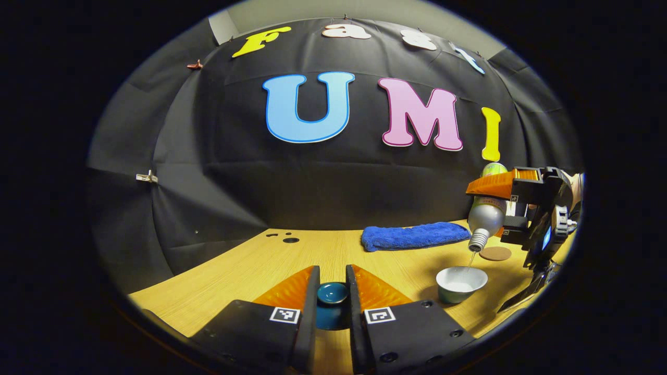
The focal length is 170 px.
[INFO] Euclidean the table near (x=234, y=276)–the folded blue towel near (x=414, y=236): 47.2 centimeters
[INFO] est. distance the point at (x=225, y=152) to the dark teal teacup lid near (x=332, y=294): 62.9 centimeters
[INFO] the folded blue towel near (x=414, y=236) distance to camera: 43.4 centimeters
[INFO] estimated depth of the point at (x=443, y=109): 48.8 centimeters
[INFO] camera depth of the point at (x=225, y=152): 51.4 centimeters
[INFO] distance the point at (x=446, y=142) to the point at (x=240, y=294): 78.6 centimeters
[INFO] the table near (x=234, y=276) or the dark teal teacup lid near (x=332, y=294) farther away: the table
[INFO] viewer distance to the point at (x=208, y=111): 46.6 centimeters
